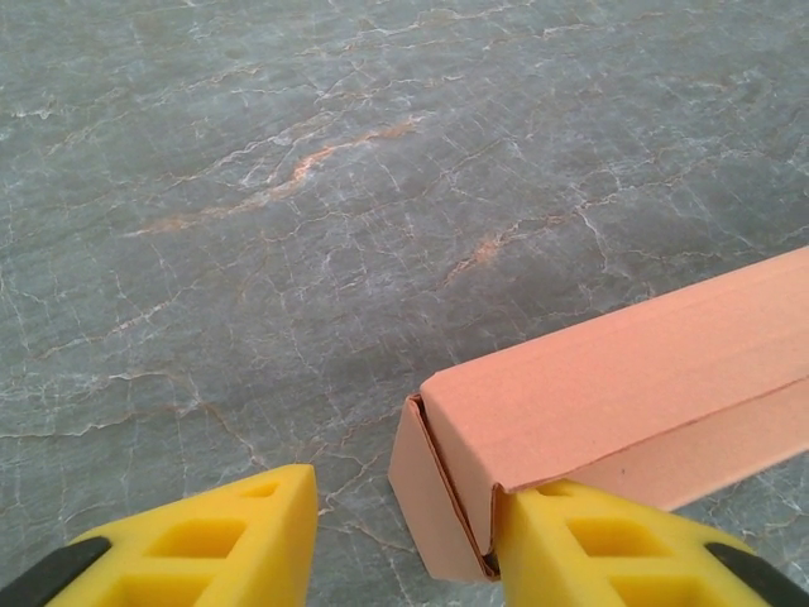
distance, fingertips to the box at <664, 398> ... 51 mm
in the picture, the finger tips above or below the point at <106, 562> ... above
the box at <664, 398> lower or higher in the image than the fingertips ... higher
